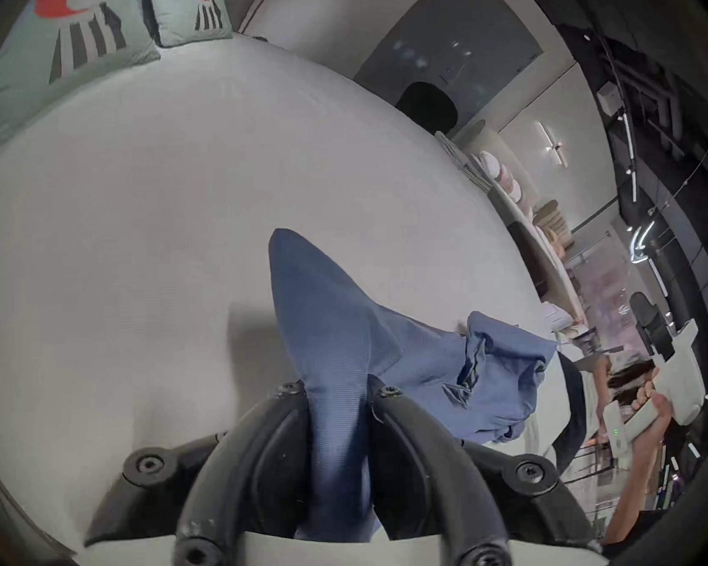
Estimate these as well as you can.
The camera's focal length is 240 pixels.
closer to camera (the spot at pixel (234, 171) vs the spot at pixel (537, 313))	spot at pixel (234, 171)
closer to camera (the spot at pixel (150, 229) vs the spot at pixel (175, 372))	spot at pixel (175, 372)
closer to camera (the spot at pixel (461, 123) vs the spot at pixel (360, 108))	spot at pixel (360, 108)
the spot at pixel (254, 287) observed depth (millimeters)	182
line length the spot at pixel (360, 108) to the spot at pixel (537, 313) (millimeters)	891
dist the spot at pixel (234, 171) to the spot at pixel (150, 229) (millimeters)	116
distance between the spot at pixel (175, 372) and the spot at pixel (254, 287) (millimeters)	91
